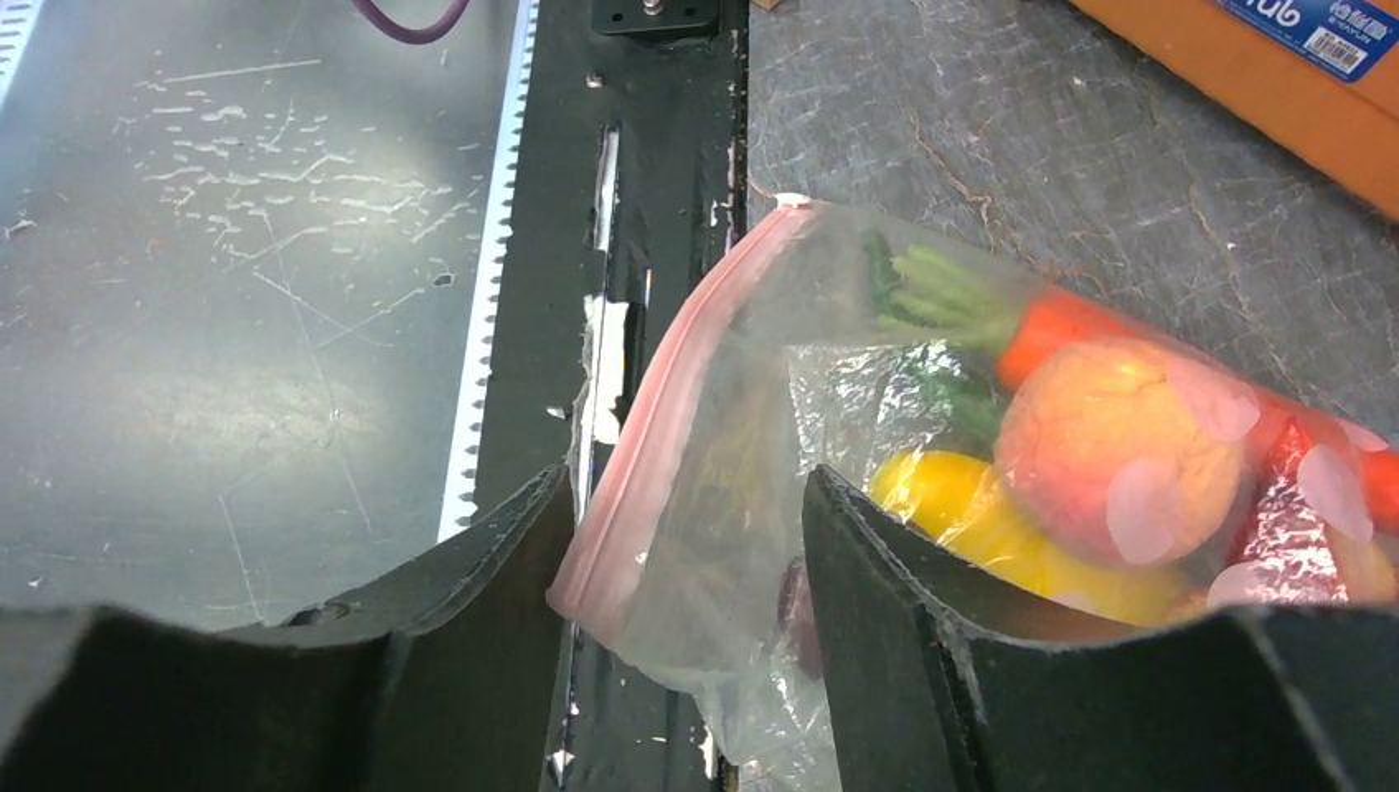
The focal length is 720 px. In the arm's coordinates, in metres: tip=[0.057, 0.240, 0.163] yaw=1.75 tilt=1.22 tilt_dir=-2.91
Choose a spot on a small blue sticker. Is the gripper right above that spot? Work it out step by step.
Small blue sticker: pixel (1353, 50)
Spot straight below the gripper: (746, 559)
Error right in the picture ~ 0.219 m
Error up in the picture ~ 0.161 m
Picture right, in the arm's axes = (cos(yaw), sin(yaw)) = (cos(1.75), sin(1.75)) = (-0.178, 0.984)
Picture up, in the arm's axes = (-sin(yaw), cos(yaw)) = (-0.984, -0.178)
Move = error right * picture right + error up * picture up = 0.219 * (-0.178, 0.984) + 0.161 * (-0.984, -0.178) = (-0.197, 0.187) m
Target = tip + move = (0.057, 0.240) + (-0.197, 0.187) = (-0.140, 0.427) m
Distance to move = sqrt((-0.197)**2 + 0.187**2) = 0.272 m
Lined up (within 0.02 m)? 0.272 >= 0.02, so no
